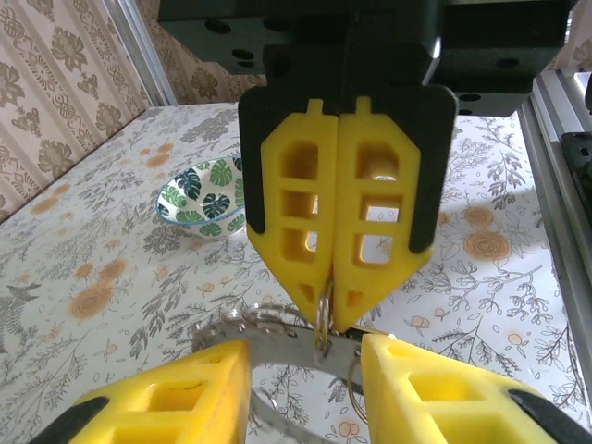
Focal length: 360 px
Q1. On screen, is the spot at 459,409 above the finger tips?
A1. No.

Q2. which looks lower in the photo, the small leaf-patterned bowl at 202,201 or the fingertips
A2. The fingertips are lower in the photo.

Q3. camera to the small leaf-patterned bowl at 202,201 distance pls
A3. Approximately 44.3 centimetres.

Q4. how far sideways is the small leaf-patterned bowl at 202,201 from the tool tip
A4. 12.2 centimetres left, approximately.

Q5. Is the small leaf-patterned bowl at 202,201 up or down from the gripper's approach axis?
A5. Shift down.

